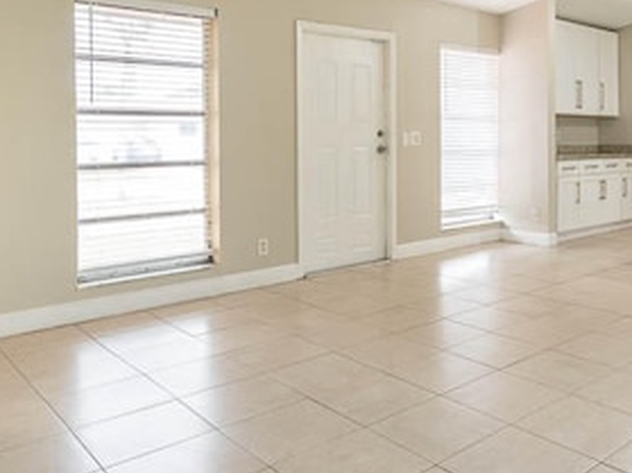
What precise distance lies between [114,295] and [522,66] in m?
4.38

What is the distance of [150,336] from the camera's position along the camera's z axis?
428 centimetres

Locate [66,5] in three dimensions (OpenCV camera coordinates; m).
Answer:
(-1.53, -1.49, 4.31)

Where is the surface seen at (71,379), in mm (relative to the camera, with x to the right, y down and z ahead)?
(-1152, 672, 3665)

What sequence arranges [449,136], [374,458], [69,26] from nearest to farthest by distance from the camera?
[374,458], [69,26], [449,136]

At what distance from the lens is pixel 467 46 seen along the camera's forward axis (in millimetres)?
6285

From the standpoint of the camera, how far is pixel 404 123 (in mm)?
5944

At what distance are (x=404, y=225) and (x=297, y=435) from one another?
3.56 metres

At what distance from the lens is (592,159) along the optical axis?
677cm

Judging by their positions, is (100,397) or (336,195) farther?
(336,195)

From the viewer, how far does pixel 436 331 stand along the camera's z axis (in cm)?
392

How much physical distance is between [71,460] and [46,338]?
174cm

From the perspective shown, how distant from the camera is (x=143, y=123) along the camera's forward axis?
15.7ft

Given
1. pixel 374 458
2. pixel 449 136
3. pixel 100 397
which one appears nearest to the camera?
pixel 374 458

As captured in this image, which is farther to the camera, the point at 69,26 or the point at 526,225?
the point at 526,225

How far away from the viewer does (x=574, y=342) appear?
11.5 ft

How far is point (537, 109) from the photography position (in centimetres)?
625

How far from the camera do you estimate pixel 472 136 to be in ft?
21.6

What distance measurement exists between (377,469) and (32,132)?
10.2ft

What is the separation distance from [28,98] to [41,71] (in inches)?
7.3

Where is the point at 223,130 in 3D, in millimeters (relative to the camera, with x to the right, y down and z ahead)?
(-654, -820, 4964)

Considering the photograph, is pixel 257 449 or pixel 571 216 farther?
pixel 571 216

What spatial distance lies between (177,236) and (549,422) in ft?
10.5
